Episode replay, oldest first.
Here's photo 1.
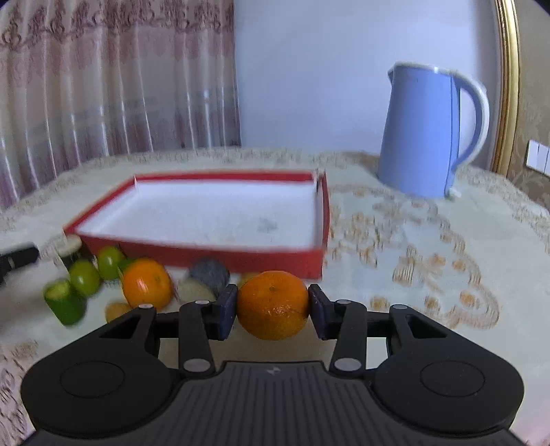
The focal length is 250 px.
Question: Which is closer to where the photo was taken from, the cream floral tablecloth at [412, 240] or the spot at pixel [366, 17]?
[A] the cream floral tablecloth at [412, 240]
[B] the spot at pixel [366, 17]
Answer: A

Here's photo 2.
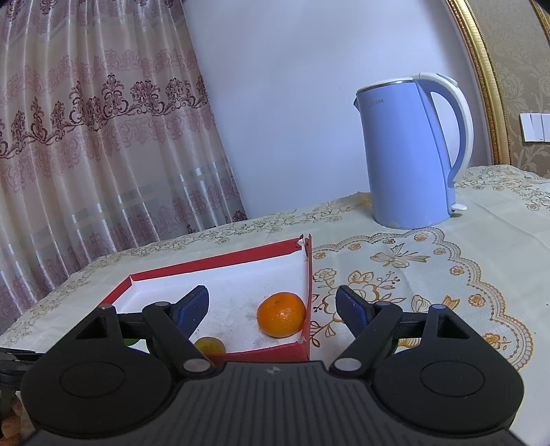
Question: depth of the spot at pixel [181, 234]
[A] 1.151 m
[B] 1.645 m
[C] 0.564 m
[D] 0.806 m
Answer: A

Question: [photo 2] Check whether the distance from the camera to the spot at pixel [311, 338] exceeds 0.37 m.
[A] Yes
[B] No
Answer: B

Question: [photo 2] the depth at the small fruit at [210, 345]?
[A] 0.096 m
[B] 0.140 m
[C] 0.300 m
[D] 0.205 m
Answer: D

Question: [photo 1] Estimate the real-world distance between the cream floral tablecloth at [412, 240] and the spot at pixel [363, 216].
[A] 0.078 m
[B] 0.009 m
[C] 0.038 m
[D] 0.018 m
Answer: A

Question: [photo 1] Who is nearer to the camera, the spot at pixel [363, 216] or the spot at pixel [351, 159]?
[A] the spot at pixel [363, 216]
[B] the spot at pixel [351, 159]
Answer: A

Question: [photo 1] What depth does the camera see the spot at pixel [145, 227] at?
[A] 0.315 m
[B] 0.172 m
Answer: A

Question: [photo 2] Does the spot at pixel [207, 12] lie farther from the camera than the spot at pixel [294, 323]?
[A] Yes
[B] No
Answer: A

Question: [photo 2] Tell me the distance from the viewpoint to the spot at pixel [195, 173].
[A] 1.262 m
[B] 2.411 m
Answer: A

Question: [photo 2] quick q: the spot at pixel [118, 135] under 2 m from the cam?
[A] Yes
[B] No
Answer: A

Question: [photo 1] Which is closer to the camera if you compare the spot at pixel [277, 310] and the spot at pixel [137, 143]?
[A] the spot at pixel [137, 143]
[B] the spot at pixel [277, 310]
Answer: B

